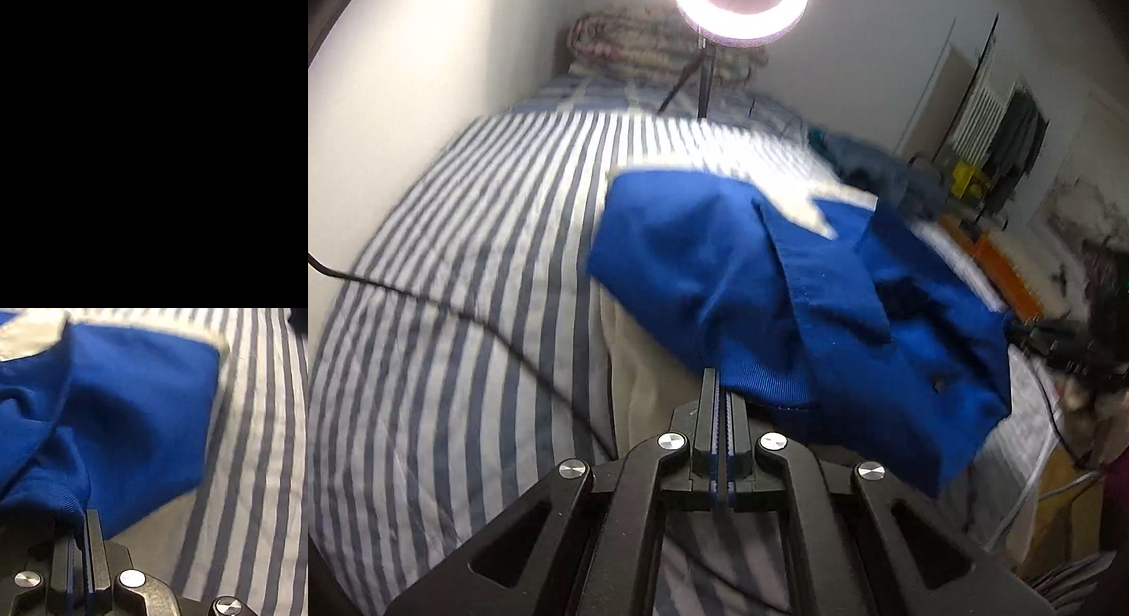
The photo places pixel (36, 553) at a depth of 8.9 cm.
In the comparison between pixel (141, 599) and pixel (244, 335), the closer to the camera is pixel (141, 599).
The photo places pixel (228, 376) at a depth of 30.5 cm.
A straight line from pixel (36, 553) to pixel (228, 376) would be 26.8 cm long.
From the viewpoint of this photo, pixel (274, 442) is 25.5 cm away.
